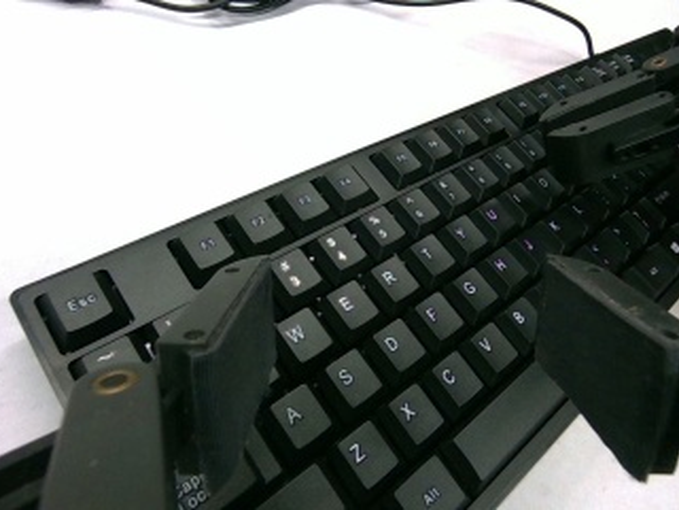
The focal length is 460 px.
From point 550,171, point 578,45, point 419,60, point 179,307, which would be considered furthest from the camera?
point 578,45

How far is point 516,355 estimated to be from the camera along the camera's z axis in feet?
0.501

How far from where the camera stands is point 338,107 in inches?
9.03

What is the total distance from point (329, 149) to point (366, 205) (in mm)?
50

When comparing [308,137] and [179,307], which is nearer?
[179,307]

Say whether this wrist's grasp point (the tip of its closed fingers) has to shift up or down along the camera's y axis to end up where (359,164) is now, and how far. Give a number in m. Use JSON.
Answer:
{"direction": "up", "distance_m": 0.044}

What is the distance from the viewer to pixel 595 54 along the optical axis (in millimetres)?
301

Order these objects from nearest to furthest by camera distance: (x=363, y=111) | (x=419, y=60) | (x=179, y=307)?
(x=179, y=307) < (x=363, y=111) < (x=419, y=60)

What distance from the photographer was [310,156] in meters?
0.208

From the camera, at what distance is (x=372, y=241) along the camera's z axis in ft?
0.538

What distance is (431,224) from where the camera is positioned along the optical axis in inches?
6.86

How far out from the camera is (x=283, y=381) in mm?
135

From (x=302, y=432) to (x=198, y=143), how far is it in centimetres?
12.9

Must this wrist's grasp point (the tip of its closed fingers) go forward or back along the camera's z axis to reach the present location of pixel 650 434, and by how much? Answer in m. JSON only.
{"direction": "back", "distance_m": 0.046}

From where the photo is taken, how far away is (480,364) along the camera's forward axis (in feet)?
0.493

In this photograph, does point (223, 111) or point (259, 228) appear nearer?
point (259, 228)

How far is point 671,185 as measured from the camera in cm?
22.4

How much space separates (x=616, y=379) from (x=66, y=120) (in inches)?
8.16

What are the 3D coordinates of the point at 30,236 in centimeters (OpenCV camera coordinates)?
(-10.3, -0.6, 16.1)

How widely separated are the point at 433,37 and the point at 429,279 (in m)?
0.191

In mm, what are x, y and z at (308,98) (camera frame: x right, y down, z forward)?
(-15, -77, 228)

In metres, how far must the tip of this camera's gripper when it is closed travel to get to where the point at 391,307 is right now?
0.042

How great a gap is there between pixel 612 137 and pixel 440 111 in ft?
0.351

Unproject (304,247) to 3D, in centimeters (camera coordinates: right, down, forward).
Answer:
(-1.2, -0.3, 15.8)

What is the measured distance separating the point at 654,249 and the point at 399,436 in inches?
5.86

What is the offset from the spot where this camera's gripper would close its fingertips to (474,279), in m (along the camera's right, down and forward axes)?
(0.032, 0.001, 0.052)

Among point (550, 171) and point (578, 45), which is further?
point (578, 45)
